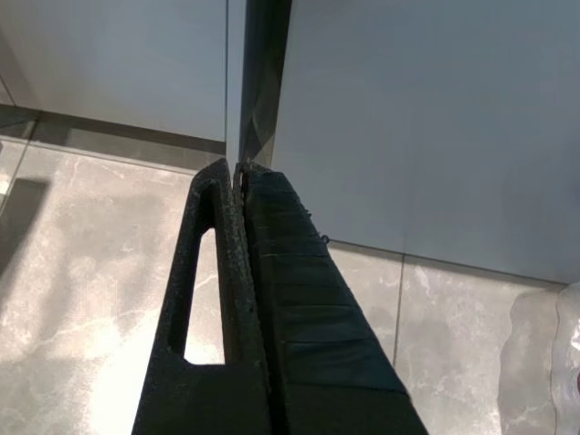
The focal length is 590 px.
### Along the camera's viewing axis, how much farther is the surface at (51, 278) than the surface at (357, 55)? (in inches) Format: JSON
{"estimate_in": 11.3}

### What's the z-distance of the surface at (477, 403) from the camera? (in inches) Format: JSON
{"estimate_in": 30.7}

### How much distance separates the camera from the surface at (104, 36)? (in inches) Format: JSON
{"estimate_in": 24.6}

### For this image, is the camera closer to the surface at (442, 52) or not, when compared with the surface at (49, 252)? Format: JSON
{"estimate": true}

